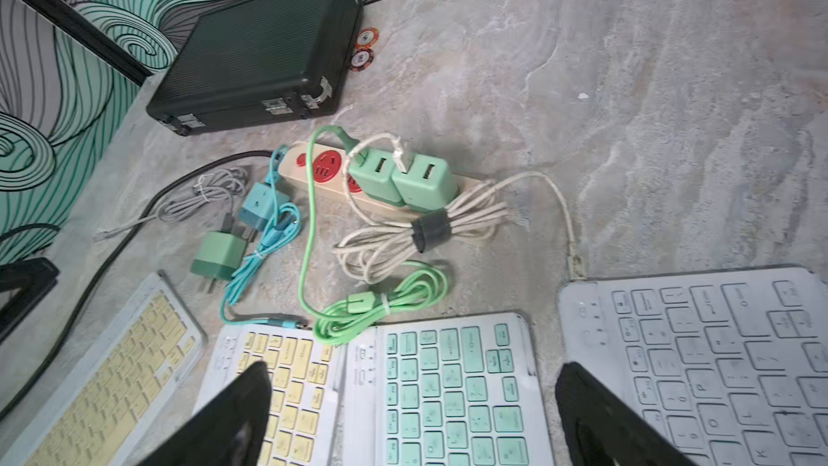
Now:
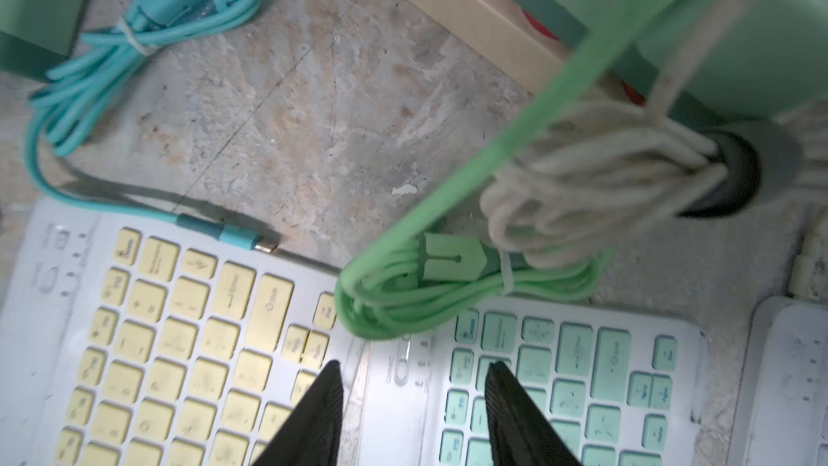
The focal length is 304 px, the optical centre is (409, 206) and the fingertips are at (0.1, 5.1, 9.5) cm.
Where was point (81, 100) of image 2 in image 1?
[239, 282]
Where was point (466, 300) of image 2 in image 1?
[367, 319]
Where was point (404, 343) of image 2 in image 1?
[361, 360]
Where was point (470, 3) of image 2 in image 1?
[365, 202]
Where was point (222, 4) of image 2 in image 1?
[287, 232]
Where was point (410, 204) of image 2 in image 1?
[361, 290]
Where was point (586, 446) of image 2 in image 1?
[469, 407]
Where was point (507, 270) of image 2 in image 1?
[384, 301]
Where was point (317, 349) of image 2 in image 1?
[322, 373]
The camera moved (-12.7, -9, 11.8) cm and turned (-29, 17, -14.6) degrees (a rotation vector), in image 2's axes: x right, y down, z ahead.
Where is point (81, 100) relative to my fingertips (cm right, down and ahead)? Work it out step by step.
Match in image 1: (239, 282)
Lens distortion: small, but non-square pixels can throw off triangulation
Depth by eye ~ 11.7 cm
Right of the camera ~ -12.7 cm
Down from the camera ~ -3.8 cm
From the fingertips = (right, down, depth) - fingertips = (-12.7, -3.8, 11.7) - (0.1, 5.1, 9.5) = (-12.8, -8.9, 2.2) cm
If I closed now, would that point be between the fingertips? no
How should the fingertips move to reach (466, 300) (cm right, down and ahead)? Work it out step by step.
Match in image 1: (367, 319)
Lens distortion: small
With the camera's turn undone = (367, 319) rotated by (29, -17, 14.6) degrees = (262, 136)
Disparity in x = 262 - 466 = -204 px
Pixels from centre = 262 - 409 = -147 px
Depth = (focal length * move right - pixels from centre * move ahead) / disparity = (304 * (-12.7) - (-147) * 11.8) / (-204) = (-3860.8 - (-1734.6)) / (-204) = -2126.2 / (-204) = 10.4 cm
Right of the camera ~ 1.9 cm
Down from the camera ~ 3.0 cm
From the fingertips = (right, down, depth) - fingertips = (1.9, 3.0, 10.4) - (0.1, 5.1, 9.5) = (1.8, -2.1, 0.9) cm
If I closed now, would that point be between the fingertips? no
